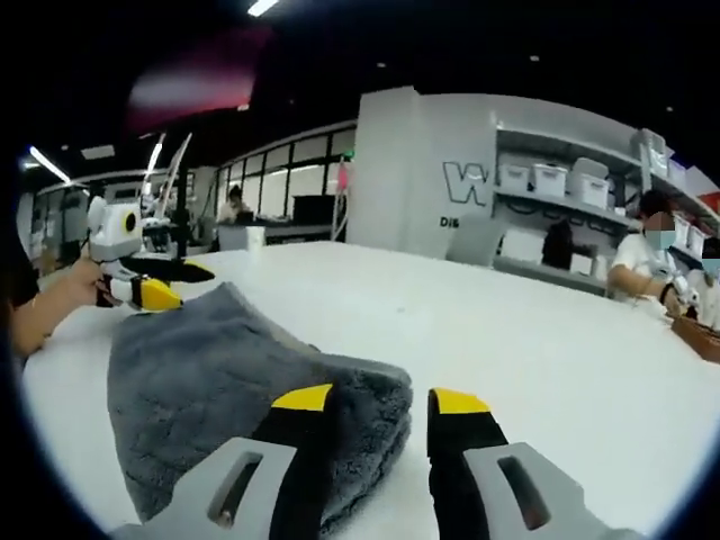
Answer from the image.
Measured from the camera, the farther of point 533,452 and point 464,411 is point 464,411.
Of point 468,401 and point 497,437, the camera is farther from point 468,401.
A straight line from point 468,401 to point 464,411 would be 0.4 in long.
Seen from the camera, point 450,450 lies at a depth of 2.3 in.
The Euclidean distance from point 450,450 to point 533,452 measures 1.1 in.
